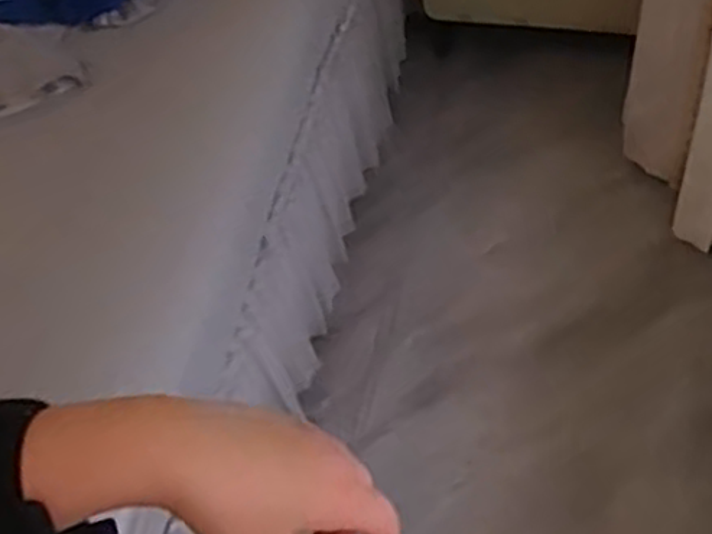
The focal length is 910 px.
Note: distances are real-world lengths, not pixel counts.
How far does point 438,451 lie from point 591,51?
0.773m

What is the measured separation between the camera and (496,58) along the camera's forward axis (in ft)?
5.593

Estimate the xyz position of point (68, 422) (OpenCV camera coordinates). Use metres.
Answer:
(-0.125, 0.067, 0.447)

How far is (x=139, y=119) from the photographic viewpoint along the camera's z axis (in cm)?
141.7

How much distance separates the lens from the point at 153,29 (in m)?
1.265

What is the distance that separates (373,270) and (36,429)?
1186 millimetres

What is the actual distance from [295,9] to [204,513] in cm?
97.9

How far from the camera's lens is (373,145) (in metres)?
1.597

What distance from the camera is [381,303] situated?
5.206 feet

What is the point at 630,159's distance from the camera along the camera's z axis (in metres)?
1.624

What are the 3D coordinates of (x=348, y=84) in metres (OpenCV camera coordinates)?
(-0.007, -0.277, 1.367)

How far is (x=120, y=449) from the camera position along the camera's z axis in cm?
43.7

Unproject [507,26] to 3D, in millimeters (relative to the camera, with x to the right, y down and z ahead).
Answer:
(289, -456, 1663)

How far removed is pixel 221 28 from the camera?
127.2 cm

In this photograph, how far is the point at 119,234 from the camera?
1.538m

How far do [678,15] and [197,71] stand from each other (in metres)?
0.760
